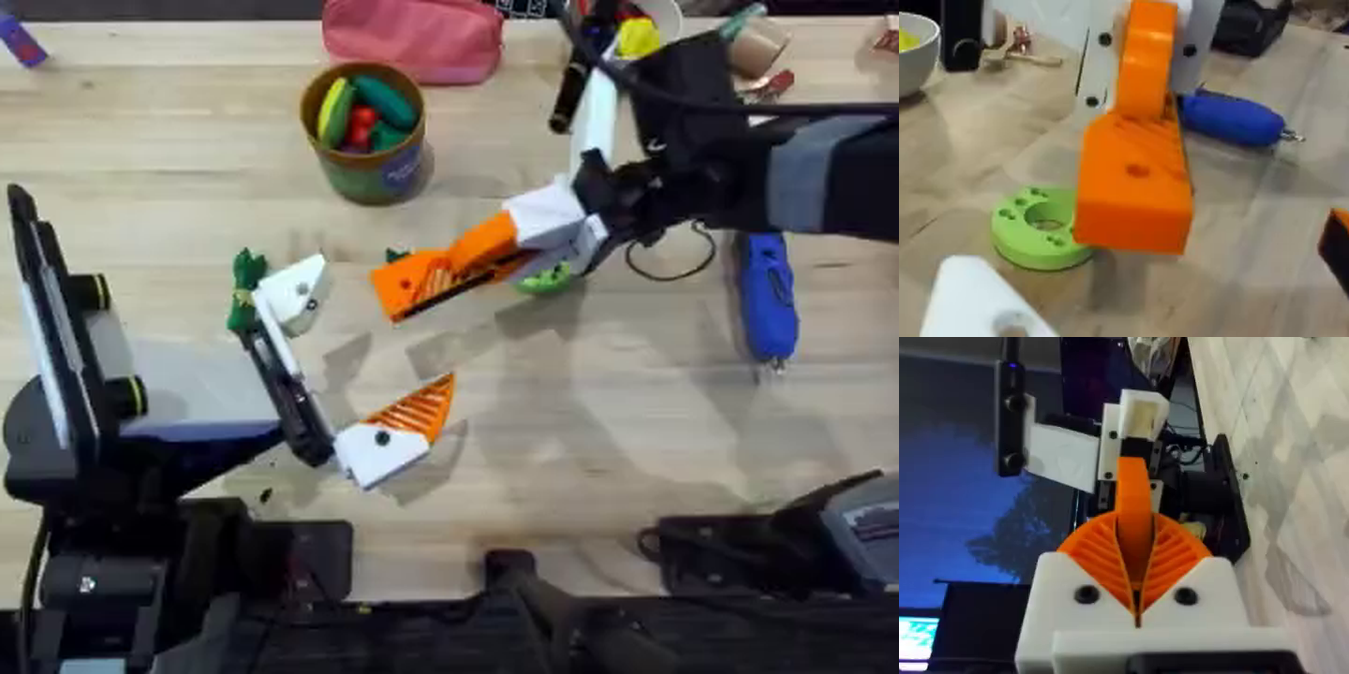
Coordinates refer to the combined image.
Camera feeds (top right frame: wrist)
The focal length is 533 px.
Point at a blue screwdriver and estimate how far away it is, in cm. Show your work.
Pixel: (1232, 118)
Opposite edges: (1234, 144), (1245, 98)
Apparent span = √((1245 - 1234)² + (144 - 98)²) = 47 px
Actual span ≈ 4.8 cm
Distance = focal length × actual span / apparent span = 533 × 4.8 / 47 = 54.4 cm
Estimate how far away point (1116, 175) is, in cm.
17.5
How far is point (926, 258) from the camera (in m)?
0.41
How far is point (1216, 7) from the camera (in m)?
0.27
